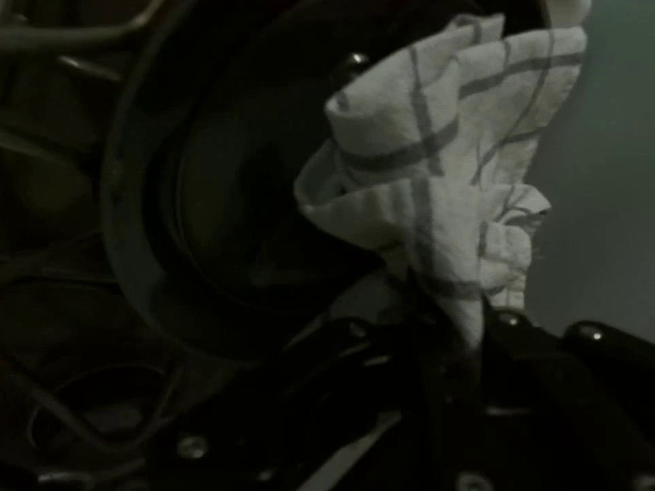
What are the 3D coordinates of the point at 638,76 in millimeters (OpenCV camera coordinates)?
(212, -116, 334)

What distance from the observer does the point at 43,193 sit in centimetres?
23.9

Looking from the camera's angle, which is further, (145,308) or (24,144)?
(145,308)

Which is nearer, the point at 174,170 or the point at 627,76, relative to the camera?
the point at 174,170

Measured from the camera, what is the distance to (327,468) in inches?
4.41

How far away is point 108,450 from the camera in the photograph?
0.959ft

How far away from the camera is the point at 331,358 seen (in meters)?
0.109

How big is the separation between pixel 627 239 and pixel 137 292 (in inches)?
12.51

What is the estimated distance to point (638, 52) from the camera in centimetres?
33.4

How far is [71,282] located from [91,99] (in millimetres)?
92

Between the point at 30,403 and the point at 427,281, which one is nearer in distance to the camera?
the point at 427,281

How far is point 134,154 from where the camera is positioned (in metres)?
0.159

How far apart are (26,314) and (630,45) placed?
40.9 centimetres

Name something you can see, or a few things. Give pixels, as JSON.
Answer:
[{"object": "towel", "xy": [418, 142]}, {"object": "pan", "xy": [247, 191]}]

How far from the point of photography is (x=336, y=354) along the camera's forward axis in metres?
0.110

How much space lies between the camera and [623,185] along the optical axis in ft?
1.114

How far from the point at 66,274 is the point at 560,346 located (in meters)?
0.229

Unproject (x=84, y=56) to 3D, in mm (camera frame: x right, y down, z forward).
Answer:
(-61, -48, 130)
